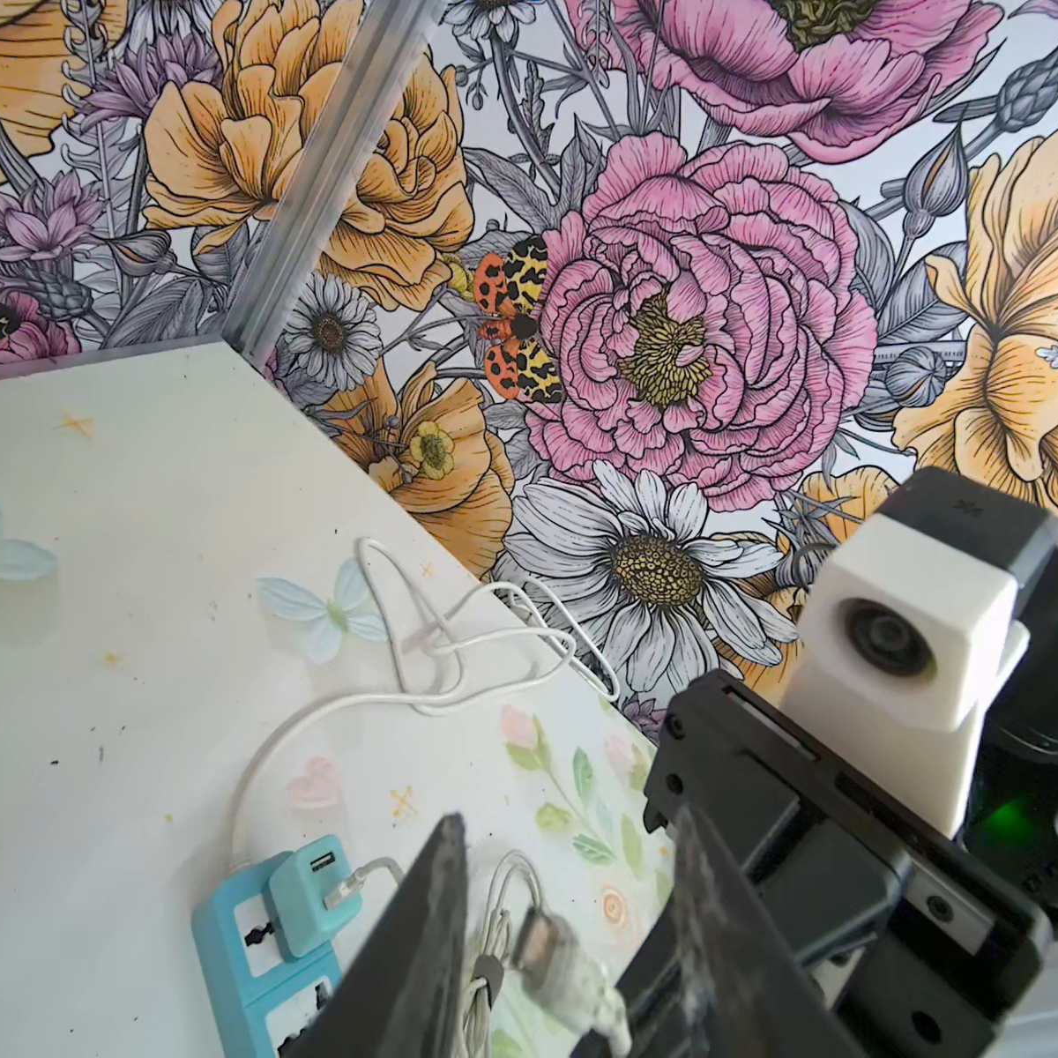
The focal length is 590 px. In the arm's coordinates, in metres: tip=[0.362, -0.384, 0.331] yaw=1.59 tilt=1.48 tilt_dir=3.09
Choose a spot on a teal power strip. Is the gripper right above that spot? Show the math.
Teal power strip: at (264, 970)
Spot straight below the gripper: below the image
Gap right in the image ≈ 0.039 m
Gap up in the image ≈ 0.077 m
Image right, in the arm's axes = (cos(yaw), sin(yaw)) = (cos(1.59), sin(1.59)) = (-0.019, 1.000)
Image up, in the arm's axes = (-sin(yaw), cos(yaw)) = (-1.000, -0.019)
Move = gap right × image right + gap up × image up = 0.039 × (-0.019, 1.000) + 0.077 × (-1.000, -0.019) = (-0.078, 0.038) m
New position = tip + move = (0.362, -0.384) + (-0.078, 0.038) = (0.284, -0.346) m
Length of the move = √((-0.078)² + 0.038²) = 0.087 m
Lined up (within 0.02 m)? 0.087 ≥ 0.02, so no
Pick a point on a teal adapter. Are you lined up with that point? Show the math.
Teal adapter: at (309, 892)
Spot straight below the gripper: below the image
Gap right in the image ≈ 0.036 m
Gap up in the image ≈ 0.094 m
Image right, in the arm's axes = (cos(yaw), sin(yaw)) = (cos(1.59), sin(1.59)) = (-0.019, 1.000)
Image up, in the arm's axes = (-sin(yaw), cos(yaw)) = (-1.000, -0.019)
Move = gap right × image right + gap up × image up = 0.036 × (-0.019, 1.000) + 0.094 × (-1.000, -0.019) = (-0.095, 0.034) m
New position = tip + move = (0.362, -0.384) + (-0.095, 0.034) = (0.267, -0.350) m
Length of the move = √((-0.095)² + 0.034²) = 0.101 m
Lined up (within 0.02 m)? 0.101 ≥ 0.02, so no
